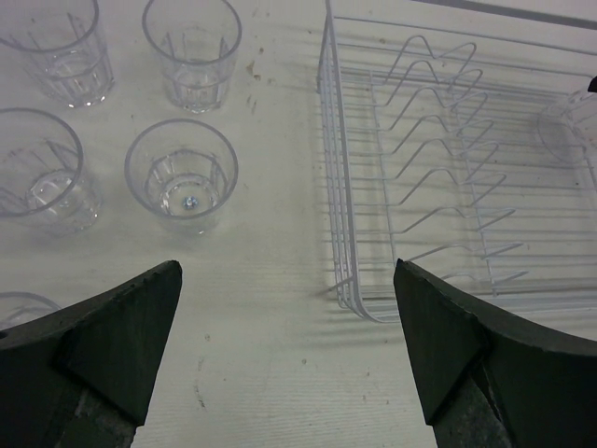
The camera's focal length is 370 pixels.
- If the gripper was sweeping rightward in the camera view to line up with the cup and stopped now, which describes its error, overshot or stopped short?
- overshot
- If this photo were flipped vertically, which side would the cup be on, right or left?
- left
